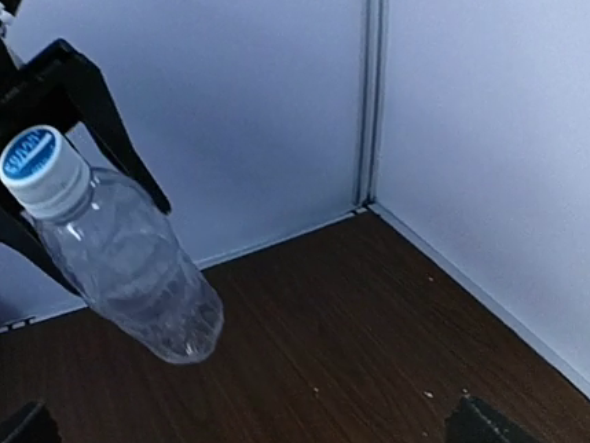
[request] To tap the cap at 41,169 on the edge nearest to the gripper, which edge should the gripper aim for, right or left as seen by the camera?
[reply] Right
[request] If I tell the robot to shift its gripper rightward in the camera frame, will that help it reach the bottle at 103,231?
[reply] No
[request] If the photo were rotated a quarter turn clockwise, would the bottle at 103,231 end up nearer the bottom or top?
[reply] Top
